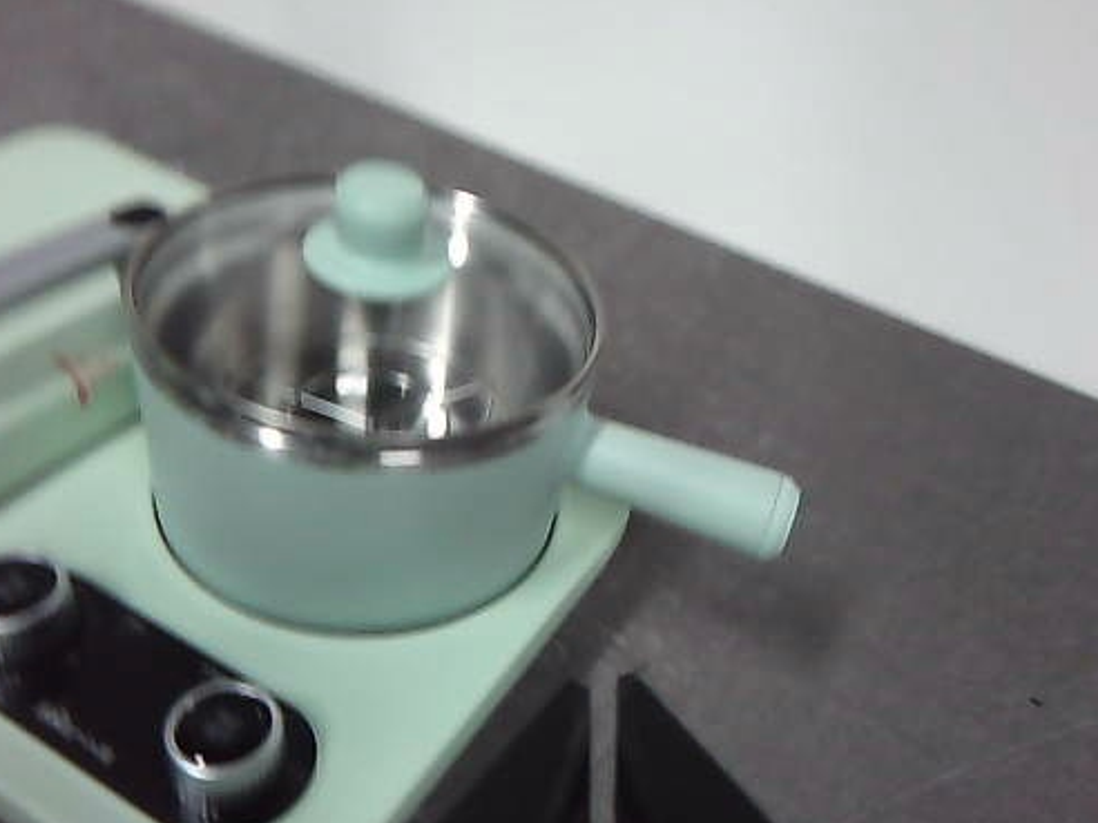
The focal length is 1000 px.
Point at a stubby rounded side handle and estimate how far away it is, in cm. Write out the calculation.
Pixel: (690, 489)
Edges: (586, 454), (794, 523)
Size in the image = √((794 − 586)² + (523 − 454)²) = 219 px
Real size ≈ 7.6 cm
Distance from the camera = focal length × real size / size in the image = 1000 × 7.6 / 219 = 34.7 cm
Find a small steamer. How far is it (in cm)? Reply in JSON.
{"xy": [364, 525], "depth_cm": 31.2}
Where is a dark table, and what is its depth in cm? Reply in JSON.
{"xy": [1025, 676], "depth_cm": 47.6}
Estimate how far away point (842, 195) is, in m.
0.682
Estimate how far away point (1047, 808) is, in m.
0.422
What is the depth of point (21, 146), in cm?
47.8
